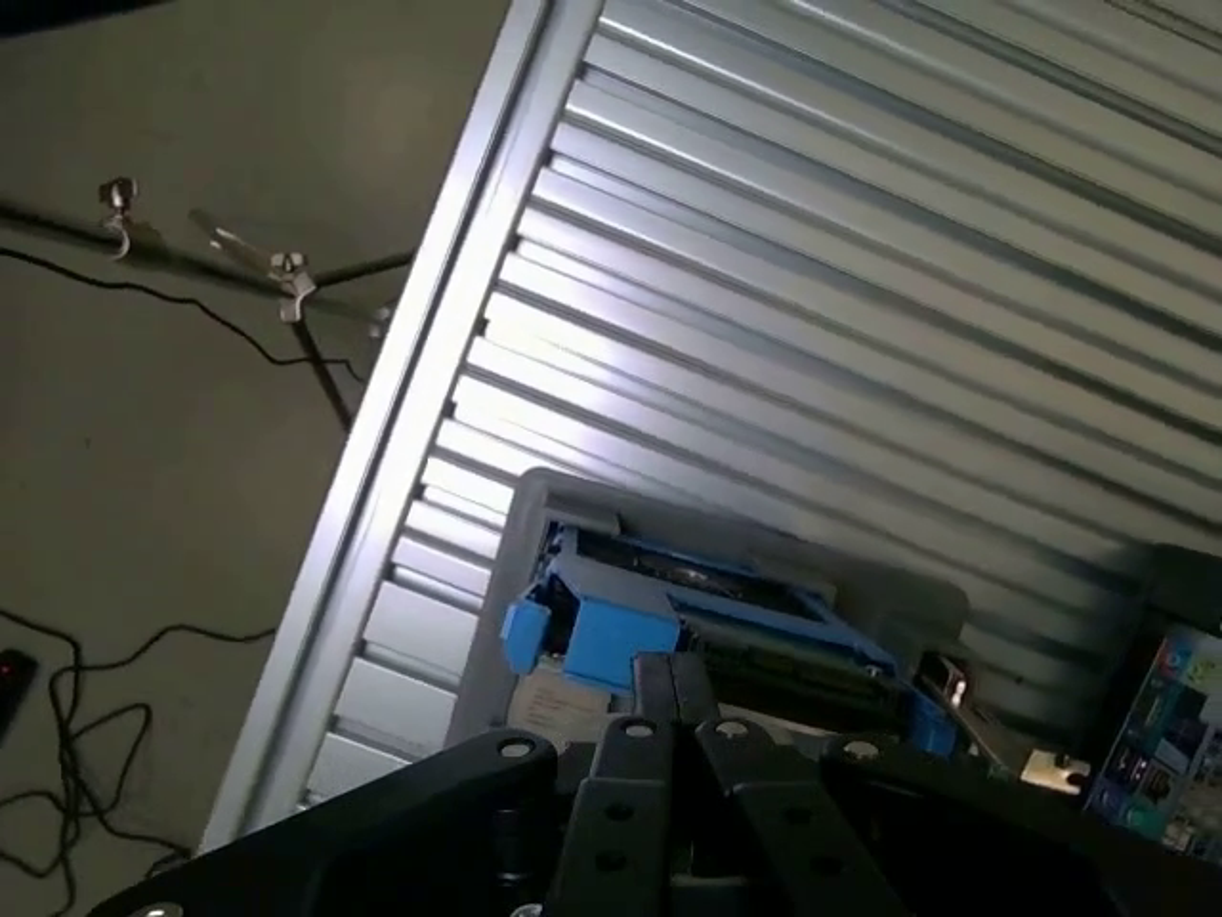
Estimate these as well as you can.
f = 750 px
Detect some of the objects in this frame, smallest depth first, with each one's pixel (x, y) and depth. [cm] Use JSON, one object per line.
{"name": "blue plastic device", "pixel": [594, 602], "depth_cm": 18.8}
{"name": "metal clamp", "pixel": [119, 195], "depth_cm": 51.1}
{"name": "metal clamp", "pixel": [289, 270], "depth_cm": 79.3}
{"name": "black cable", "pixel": [302, 333], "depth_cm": 85.2}
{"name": "black cable", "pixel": [75, 803], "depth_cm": 126.1}

